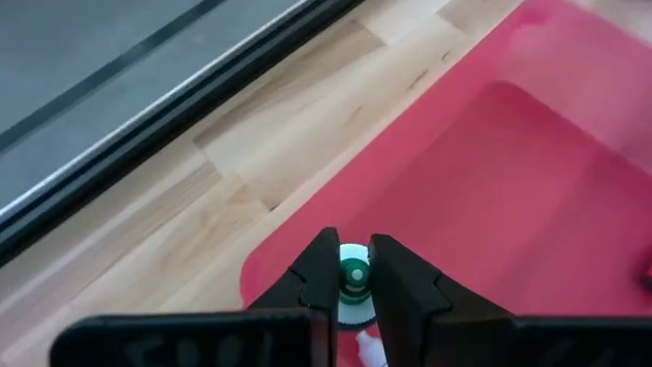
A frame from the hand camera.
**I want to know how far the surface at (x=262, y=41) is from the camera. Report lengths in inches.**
roughly 10.4 in

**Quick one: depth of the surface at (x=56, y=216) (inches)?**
roughly 9.1 in

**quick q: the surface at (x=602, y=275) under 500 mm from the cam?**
yes

